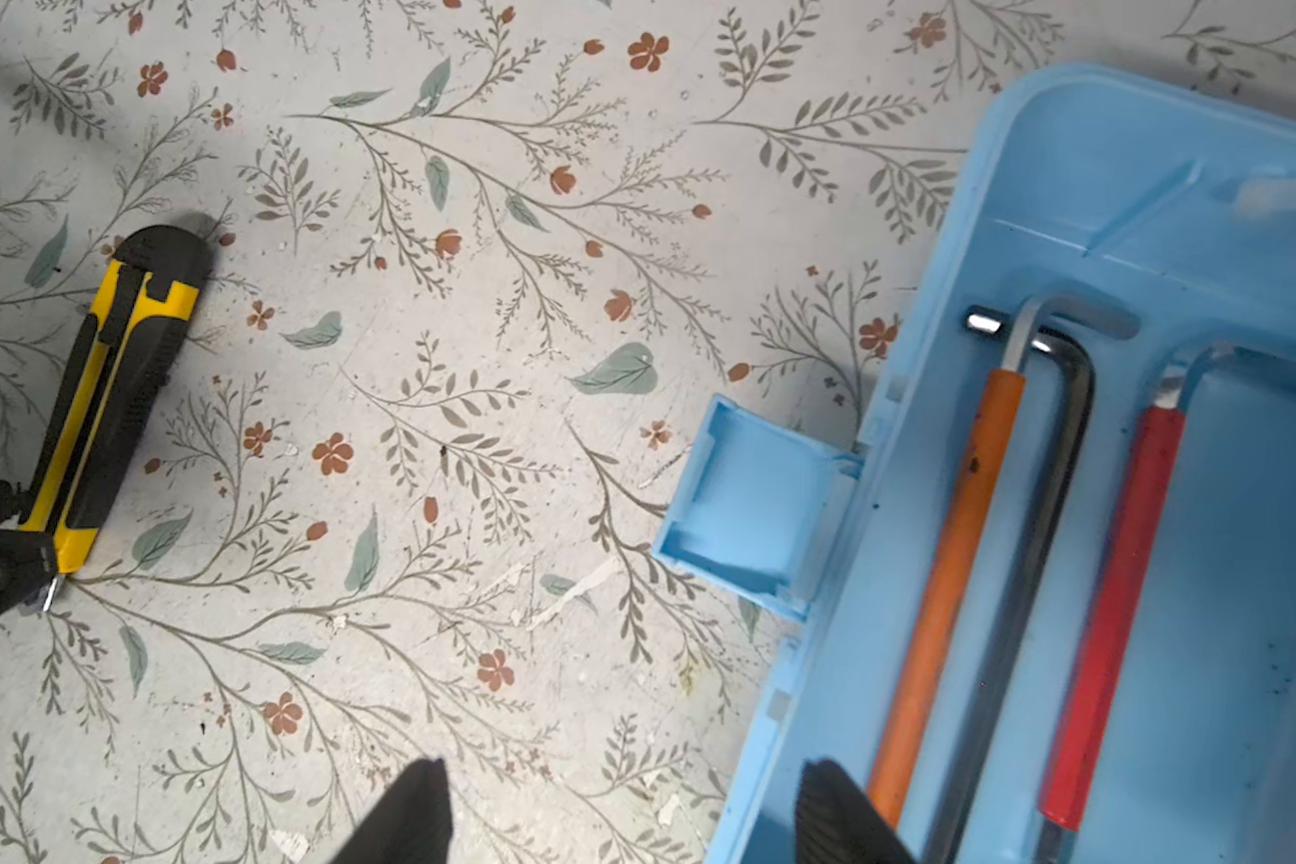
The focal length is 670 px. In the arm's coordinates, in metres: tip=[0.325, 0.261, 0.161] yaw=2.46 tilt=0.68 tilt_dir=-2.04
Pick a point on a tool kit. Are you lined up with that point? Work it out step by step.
Tool kit: at (1154, 565)
Where the gripper would land, going straight down: (688, 653)
Offset right in the picture ≈ 0.151 m
Offset up in the picture ≈ 0.028 m
Picture right, in the arm's axes = (cos(yaw), sin(yaw)) = (cos(2.46), sin(2.46)) = (-0.777, 0.630)
Picture up, in the arm's axes = (-sin(yaw), cos(yaw)) = (-0.630, -0.777)
Move = offset right * picture right + offset up * picture up = 0.151 * (-0.777, 0.630) + 0.028 * (-0.630, -0.777) = (-0.135, 0.073) m
Target = tip + move = (0.325, 0.261) + (-0.135, 0.073) = (0.190, 0.334) m
Length of the move = sqrt((-0.135)^2 + 0.073^2) = 0.153 m
Lined up (within 0.02 m)? 0.153 >= 0.02, so no
